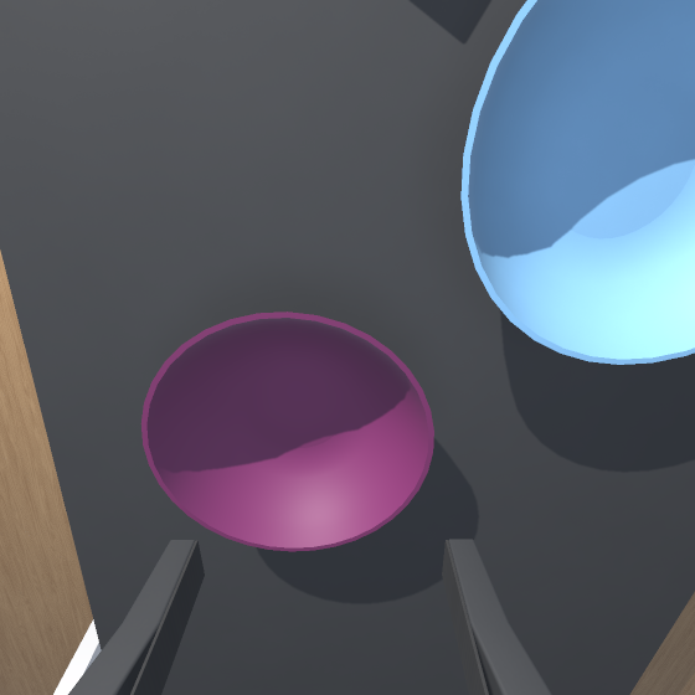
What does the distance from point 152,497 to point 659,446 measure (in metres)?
0.36

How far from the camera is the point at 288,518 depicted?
0.28 metres

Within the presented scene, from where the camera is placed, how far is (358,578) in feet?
1.14

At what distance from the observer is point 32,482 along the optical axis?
1.10 metres

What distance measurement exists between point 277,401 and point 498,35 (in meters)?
0.23

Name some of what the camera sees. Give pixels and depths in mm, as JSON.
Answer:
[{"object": "bowl", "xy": [287, 431], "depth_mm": 280}]

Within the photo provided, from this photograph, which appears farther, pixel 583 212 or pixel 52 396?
pixel 52 396

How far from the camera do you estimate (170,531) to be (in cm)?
32.1

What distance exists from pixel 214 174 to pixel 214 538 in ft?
0.86

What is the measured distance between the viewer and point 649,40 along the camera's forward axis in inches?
7.59

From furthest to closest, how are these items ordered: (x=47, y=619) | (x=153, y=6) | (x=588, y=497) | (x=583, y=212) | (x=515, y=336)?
(x=47, y=619), (x=588, y=497), (x=515, y=336), (x=583, y=212), (x=153, y=6)

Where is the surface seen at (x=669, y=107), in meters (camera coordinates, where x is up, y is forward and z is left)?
(0.117, 0.205, -0.157)

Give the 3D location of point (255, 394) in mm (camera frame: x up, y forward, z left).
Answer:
(-30, 268, 59)

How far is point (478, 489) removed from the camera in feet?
1.01

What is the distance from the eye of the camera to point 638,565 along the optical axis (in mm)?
345

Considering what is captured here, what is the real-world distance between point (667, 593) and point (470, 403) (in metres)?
0.27

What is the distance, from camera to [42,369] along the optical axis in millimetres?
263

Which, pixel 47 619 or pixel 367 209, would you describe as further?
pixel 47 619
